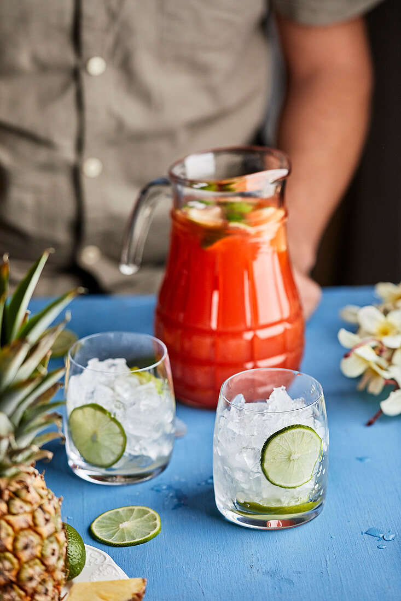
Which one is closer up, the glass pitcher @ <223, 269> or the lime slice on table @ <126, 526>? Closer: the lime slice on table
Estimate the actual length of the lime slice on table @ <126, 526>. About 5.1 centimeters, I think.
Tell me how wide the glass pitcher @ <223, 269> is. 14.4 centimeters or so.
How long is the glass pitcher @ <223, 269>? Roughly 21.8 centimeters at its longest.
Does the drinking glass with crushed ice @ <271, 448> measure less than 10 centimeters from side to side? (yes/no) Yes
